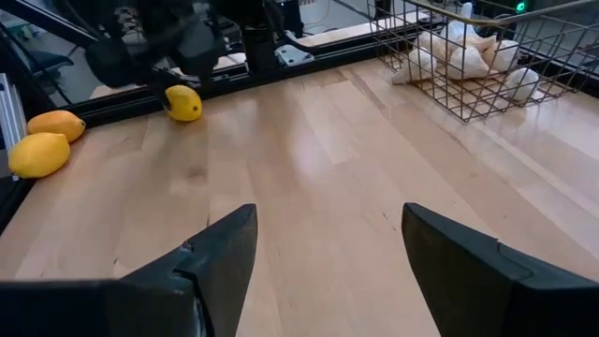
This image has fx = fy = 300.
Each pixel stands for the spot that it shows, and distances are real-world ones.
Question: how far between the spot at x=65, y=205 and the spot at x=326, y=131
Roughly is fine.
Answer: 323 millimetres

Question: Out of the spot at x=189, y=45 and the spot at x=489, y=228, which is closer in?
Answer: The spot at x=489, y=228

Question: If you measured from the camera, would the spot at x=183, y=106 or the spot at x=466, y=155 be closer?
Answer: The spot at x=466, y=155

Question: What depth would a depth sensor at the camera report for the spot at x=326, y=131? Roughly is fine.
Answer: 392 millimetres

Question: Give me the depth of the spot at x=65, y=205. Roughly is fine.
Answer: 353 millimetres

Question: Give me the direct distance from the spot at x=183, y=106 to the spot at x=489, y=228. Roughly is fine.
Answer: 406 millimetres

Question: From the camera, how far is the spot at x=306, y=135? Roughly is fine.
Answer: 392 millimetres

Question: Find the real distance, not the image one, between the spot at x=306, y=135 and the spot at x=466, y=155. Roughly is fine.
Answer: 185 millimetres

